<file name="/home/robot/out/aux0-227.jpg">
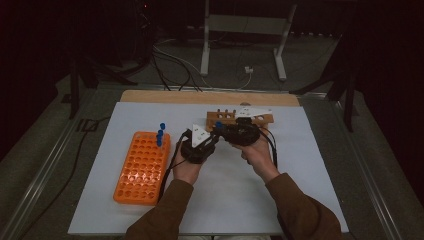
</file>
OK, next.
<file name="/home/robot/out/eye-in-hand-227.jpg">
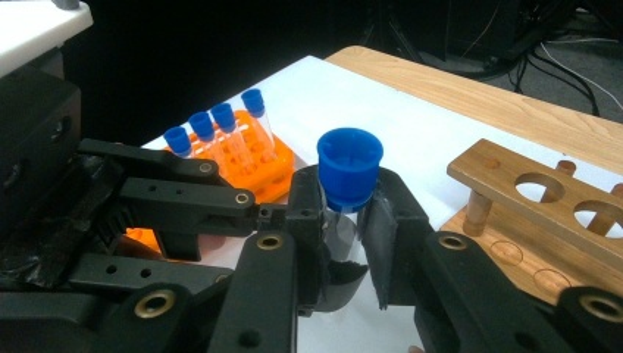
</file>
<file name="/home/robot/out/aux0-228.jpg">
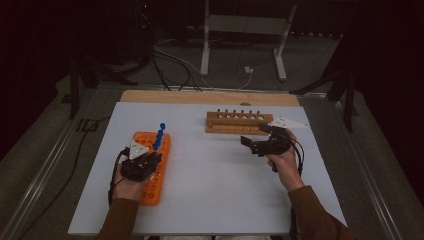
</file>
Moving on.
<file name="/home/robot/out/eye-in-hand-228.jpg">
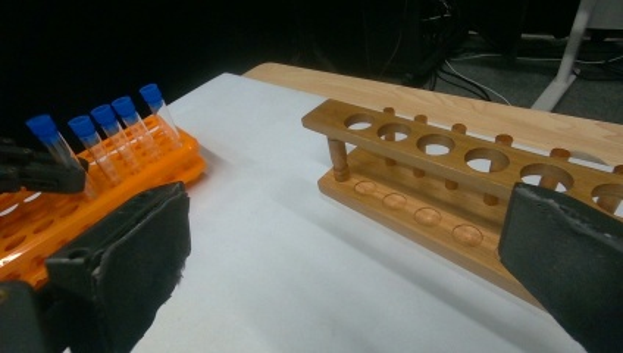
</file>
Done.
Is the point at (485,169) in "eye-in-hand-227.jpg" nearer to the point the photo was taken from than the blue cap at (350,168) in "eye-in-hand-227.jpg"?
No
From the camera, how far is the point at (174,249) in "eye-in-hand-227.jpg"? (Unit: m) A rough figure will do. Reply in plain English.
That's 0.15 meters.
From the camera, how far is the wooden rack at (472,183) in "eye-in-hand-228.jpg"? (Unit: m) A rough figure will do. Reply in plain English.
I'd say 0.18 meters.
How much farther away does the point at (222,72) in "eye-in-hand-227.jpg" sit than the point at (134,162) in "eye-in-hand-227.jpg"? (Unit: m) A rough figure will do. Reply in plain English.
Roughly 0.89 meters.
